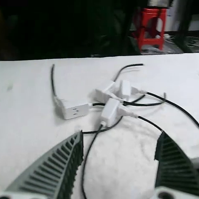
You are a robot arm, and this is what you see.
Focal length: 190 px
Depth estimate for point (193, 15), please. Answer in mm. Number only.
1761
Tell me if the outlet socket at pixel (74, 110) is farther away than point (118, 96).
No
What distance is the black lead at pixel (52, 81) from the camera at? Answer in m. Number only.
0.385
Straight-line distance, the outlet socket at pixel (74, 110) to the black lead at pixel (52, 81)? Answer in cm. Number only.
10.8
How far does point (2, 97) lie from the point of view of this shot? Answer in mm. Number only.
341
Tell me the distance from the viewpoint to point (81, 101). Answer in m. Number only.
0.323
